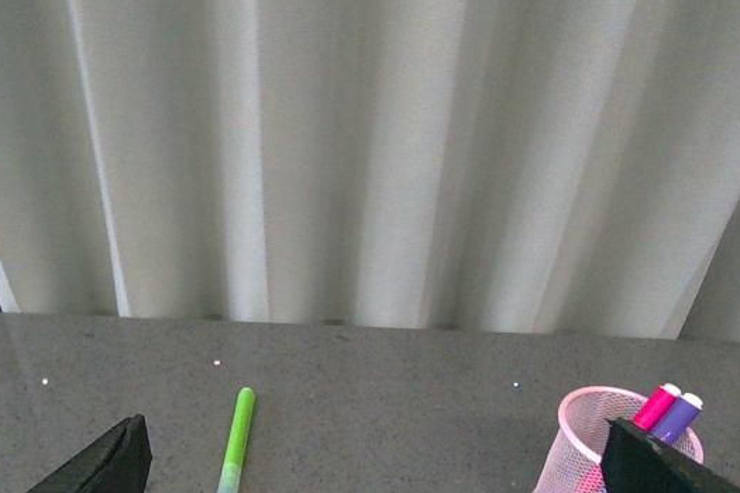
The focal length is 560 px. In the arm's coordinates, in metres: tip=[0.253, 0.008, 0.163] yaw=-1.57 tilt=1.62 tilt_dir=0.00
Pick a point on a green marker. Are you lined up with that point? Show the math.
Green marker: pixel (236, 448)
Spot straight below the gripper: below the picture
Gap right in the picture ≈ -0.070 m
Gap up in the picture ≈ 0.288 m
Picture right, in the arm's axes = (cos(yaw), sin(yaw)) = (cos(-1.57), sin(-1.57)) = (0.001, -1.000)
Picture up, in the arm's axes = (-sin(yaw), cos(yaw)) = (1.000, 0.001)
Move = gap right × picture right + gap up × picture up = -0.070 × (0.001, -1.000) + 0.288 × (1.000, 0.001) = (0.288, 0.070) m
New position = tip + move = (0.253, 0.008) + (0.288, 0.070) = (0.541, 0.078) m
Distance to move = √(0.288² + 0.070²) = 0.296 m
Lined up (within 0.02 m)? 0.296 ≥ 0.02, so no
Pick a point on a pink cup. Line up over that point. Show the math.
Pink cup: pixel (585, 485)
Spot straight below the gripper: below the picture
Gap right in the picture ≈ 0.176 m
Gap up in the picture ≈ 0.202 m
Picture right, in the arm's axes = (cos(yaw), sin(yaw)) = (cos(-1.57), sin(-1.57)) = (0.001, -1.000)
Picture up, in the arm's axes = (-sin(yaw), cos(yaw)) = (1.000, 0.001)
Move = gap right × picture right + gap up × picture up = 0.176 × (0.001, -1.000) + 0.202 × (1.000, 0.001) = (0.202, -0.176) m
New position = tip + move = (0.253, 0.008) + (0.202, -0.176) = (0.455, -0.168) m
Distance to move = √(0.202² + (-0.176)²) = 0.268 m
Lined up before moving (within 0.02 m)? 0.268 ≥ 0.02, so no
